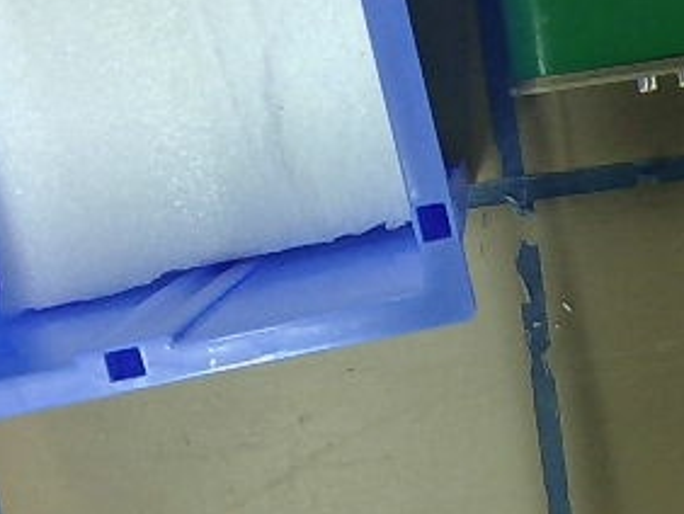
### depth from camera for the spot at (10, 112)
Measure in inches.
About 17.1 inches from the camera.

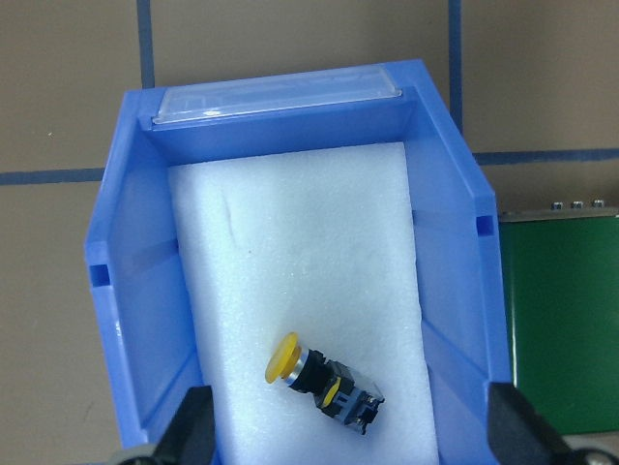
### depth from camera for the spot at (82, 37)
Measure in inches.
About 13.3 inches from the camera.

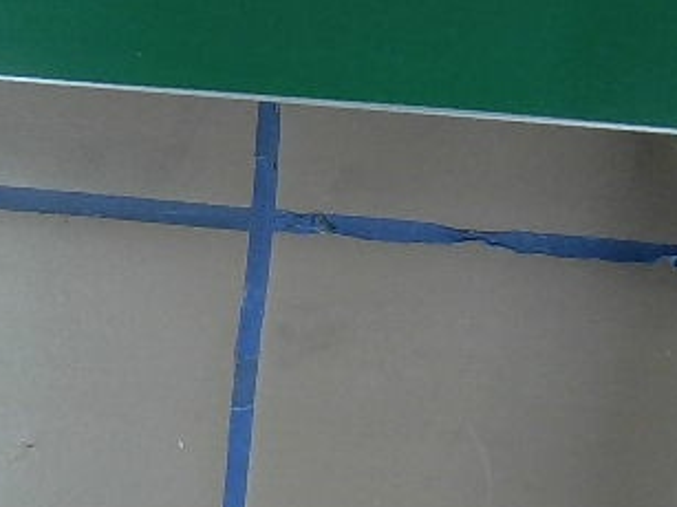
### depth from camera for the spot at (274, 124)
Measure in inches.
About 17.3 inches from the camera.

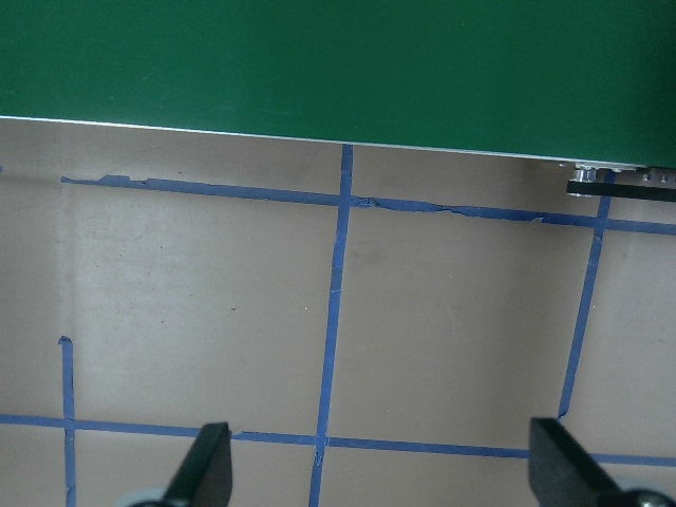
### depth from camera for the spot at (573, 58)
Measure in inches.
About 14.0 inches from the camera.

